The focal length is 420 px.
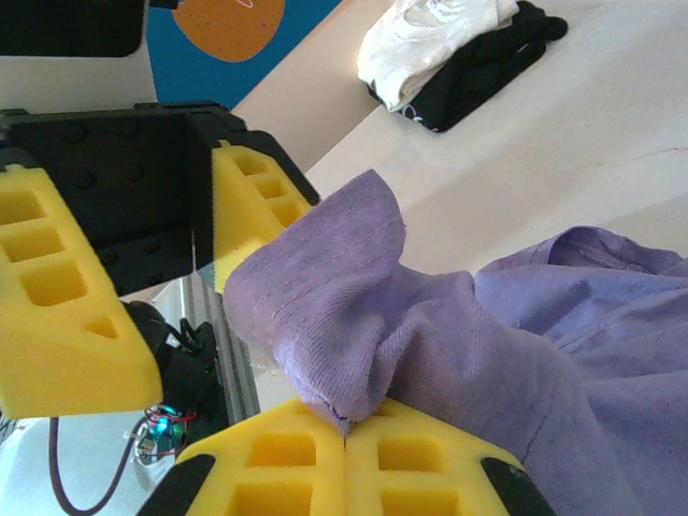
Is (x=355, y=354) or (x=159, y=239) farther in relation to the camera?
(x=159, y=239)

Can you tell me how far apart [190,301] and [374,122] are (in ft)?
1.264

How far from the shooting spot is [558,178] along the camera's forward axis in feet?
1.170

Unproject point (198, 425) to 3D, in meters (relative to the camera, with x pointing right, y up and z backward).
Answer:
(-0.154, -0.179, -0.451)

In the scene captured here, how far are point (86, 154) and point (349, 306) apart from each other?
0.341ft

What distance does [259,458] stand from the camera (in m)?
0.069

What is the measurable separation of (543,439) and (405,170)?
42.2cm

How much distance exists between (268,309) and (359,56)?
26.75 inches

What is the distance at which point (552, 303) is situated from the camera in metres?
0.262

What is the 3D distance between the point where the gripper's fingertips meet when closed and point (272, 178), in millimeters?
79

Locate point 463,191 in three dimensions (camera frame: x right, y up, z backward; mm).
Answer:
(121, 66, -419)

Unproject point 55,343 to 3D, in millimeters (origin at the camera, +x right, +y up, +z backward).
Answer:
(-56, -17, -82)

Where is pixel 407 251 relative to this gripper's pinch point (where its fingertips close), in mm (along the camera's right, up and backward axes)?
(64, 41, -325)

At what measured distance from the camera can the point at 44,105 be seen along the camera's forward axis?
128 millimetres

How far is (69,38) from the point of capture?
11.5 cm

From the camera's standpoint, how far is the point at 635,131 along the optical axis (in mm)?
336

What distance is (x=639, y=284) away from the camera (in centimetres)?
23.9

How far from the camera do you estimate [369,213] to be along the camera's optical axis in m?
0.090

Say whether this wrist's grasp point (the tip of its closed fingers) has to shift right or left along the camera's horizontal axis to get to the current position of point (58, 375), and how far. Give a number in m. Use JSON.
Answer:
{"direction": "left", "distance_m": 0.059}

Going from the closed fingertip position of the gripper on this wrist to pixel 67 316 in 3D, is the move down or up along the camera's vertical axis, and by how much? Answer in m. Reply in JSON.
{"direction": "up", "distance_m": 0.022}

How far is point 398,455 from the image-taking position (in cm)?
7.2

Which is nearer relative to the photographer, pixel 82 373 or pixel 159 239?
pixel 82 373

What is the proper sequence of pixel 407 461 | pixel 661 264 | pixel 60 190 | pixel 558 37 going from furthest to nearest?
pixel 558 37 → pixel 661 264 → pixel 60 190 → pixel 407 461

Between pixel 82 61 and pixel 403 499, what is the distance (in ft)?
0.459

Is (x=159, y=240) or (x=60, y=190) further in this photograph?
(x=159, y=240)

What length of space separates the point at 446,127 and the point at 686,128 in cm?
23.0

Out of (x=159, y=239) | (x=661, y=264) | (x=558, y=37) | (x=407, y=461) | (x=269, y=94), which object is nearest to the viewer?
(x=407, y=461)
